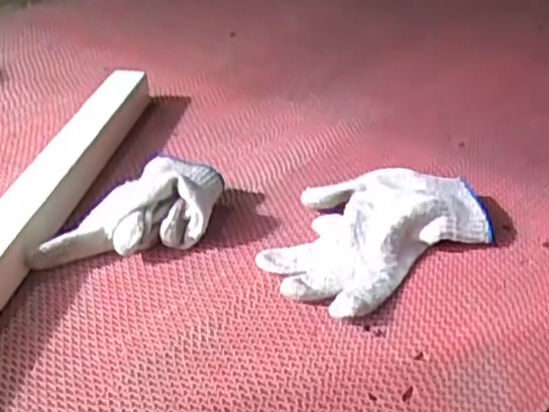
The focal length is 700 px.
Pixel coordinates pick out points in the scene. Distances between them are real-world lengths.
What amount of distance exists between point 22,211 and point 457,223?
0.312 m

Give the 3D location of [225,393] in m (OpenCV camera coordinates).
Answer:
(-0.029, 0.112, 0.418)

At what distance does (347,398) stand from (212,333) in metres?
0.100

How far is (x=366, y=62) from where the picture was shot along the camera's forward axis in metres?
0.874

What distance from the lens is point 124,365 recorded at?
17.18 inches

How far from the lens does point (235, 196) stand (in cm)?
58.2

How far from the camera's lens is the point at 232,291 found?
0.489m

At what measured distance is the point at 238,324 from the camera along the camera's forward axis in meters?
0.464

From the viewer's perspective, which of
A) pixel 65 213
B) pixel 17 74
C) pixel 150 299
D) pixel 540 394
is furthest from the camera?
pixel 17 74

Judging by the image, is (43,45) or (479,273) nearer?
(479,273)

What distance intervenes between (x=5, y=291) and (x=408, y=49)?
0.505 metres

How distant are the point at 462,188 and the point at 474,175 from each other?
6.1 cm

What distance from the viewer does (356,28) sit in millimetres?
767

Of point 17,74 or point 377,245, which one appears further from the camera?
point 17,74

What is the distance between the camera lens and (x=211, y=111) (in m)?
0.694

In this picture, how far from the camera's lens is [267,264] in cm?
50.0

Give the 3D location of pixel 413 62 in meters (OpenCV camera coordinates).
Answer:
(0.161, -0.167, 0.817)

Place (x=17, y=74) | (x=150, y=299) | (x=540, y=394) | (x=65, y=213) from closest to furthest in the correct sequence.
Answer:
(x=540, y=394) < (x=150, y=299) < (x=65, y=213) < (x=17, y=74)

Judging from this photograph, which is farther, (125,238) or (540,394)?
(125,238)

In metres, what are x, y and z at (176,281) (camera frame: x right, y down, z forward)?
(-0.070, 0.053, 0.497)

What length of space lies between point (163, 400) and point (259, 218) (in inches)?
7.40

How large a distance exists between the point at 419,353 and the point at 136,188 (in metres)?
0.234

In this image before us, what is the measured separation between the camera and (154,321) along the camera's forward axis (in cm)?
46.7
